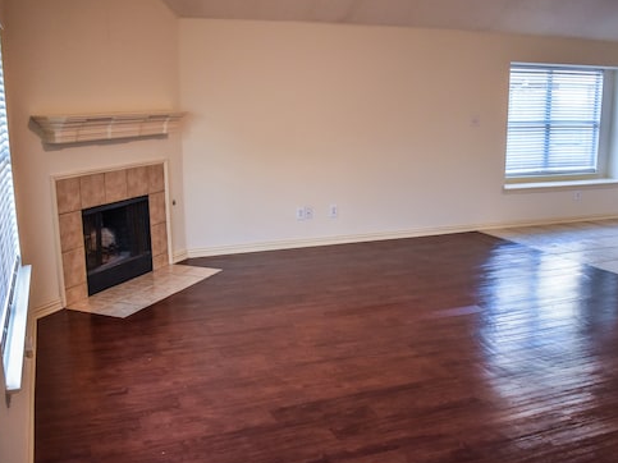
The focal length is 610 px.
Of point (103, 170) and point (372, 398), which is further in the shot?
point (103, 170)

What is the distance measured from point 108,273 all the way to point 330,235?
232 cm

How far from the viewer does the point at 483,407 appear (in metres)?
2.84

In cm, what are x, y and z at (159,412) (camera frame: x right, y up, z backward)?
(-69, -83, -278)

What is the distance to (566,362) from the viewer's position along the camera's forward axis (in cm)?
335

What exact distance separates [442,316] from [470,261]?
4.99 ft

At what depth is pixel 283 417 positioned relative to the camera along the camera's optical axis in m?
2.74

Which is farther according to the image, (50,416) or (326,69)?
(326,69)

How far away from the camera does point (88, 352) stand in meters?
3.41

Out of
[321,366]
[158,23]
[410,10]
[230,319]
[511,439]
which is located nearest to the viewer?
[511,439]

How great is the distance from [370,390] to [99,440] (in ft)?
4.20

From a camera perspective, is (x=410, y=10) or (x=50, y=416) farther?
(x=410, y=10)

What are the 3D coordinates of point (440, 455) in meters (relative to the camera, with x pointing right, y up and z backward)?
(0.53, -0.90, -2.45)

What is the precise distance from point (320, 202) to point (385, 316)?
2.12 m

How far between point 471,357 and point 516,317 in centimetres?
80

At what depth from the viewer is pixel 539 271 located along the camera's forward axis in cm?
513

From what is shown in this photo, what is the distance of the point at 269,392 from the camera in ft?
9.77

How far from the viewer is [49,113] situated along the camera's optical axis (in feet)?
12.9

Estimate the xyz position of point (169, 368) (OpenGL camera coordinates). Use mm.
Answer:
(-744, -734, -3219)

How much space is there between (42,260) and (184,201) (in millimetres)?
1653

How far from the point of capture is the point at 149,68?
4.71 m

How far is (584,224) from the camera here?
7114 mm

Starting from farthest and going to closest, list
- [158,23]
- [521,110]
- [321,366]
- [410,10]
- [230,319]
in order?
[521,110]
[410,10]
[158,23]
[230,319]
[321,366]
